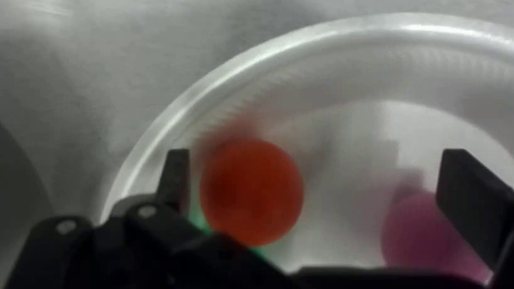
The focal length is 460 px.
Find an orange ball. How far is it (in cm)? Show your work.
Pixel: (250, 186)
Opposite edges: (199, 192), (303, 192)
Size in the image = 303 - 199 = 104 px
Real size ≈ 4.2 cm
Distance from the camera = focal length * real size / size in the image = 460 * 4.2 / 104 = 18.6 cm
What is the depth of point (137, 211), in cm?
11.4
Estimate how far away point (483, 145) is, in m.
0.20
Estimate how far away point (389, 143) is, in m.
0.20
